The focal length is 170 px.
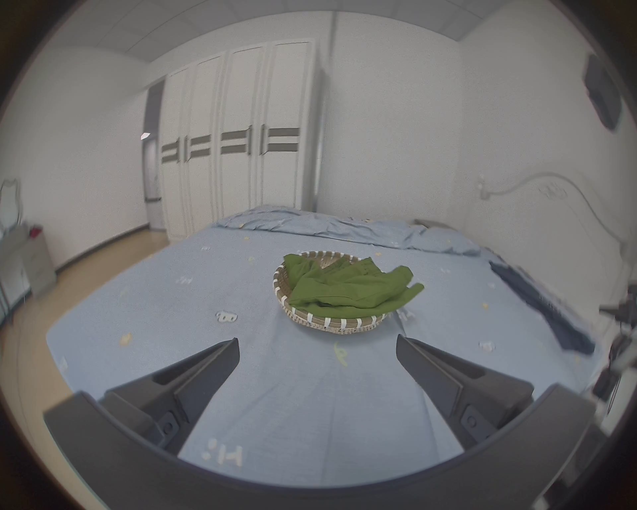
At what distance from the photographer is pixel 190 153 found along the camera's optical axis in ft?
4.04

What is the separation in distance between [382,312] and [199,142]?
1.86 metres

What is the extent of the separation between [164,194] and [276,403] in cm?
220.3

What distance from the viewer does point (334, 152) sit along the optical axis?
1.61 meters

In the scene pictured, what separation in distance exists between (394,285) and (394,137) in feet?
6.06

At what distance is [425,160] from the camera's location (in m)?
1.52

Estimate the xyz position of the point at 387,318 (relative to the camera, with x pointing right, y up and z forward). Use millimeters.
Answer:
(162, -148, 371)

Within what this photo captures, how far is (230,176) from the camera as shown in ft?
4.29

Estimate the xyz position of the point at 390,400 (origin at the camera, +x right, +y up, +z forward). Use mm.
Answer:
(110, -222, 202)

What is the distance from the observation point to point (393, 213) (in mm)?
1786

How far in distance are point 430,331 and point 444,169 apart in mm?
1999

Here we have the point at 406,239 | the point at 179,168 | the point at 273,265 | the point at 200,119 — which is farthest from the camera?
the point at 179,168

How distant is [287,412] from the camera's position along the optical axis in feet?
0.60

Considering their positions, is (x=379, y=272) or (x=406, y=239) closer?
(x=379, y=272)

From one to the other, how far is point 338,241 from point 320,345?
23.83 inches

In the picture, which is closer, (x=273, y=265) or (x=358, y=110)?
(x=273, y=265)

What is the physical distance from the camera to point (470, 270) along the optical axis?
2.151 feet

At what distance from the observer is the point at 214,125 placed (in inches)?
44.27

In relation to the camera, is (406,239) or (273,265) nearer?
(273,265)

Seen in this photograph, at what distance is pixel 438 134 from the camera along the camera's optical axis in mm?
1384

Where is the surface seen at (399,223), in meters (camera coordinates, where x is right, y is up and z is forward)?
(0.526, 0.202, 1.038)

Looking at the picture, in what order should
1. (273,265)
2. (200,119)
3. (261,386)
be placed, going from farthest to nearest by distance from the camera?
(200,119), (273,265), (261,386)

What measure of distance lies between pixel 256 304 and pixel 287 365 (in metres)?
0.18
